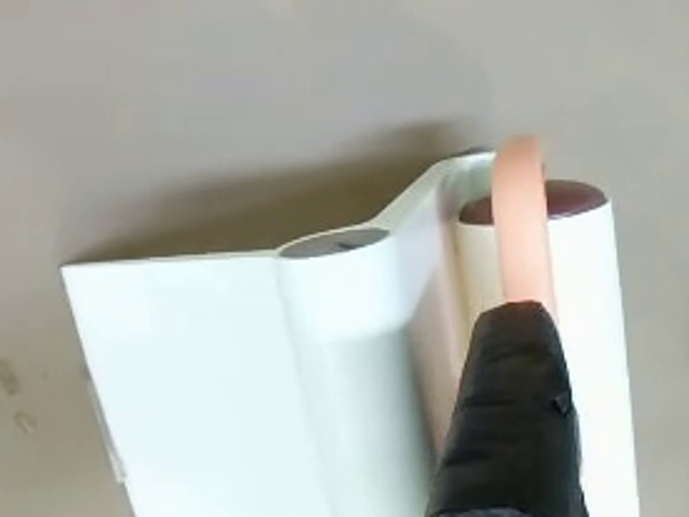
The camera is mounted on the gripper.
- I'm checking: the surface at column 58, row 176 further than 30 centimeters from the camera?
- No.
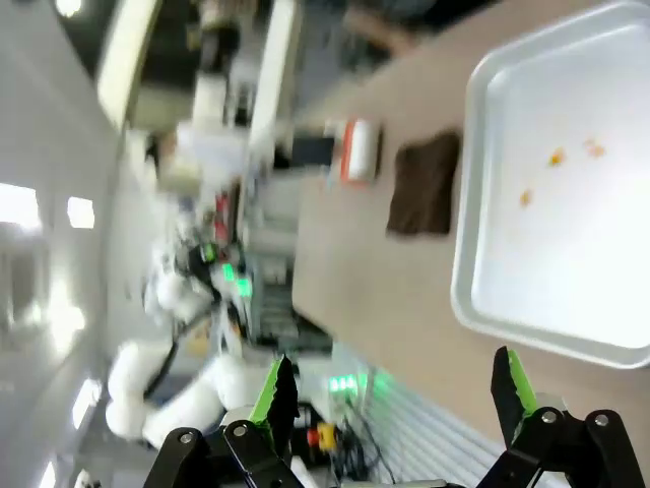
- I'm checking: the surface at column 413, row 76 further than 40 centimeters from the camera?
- Yes.
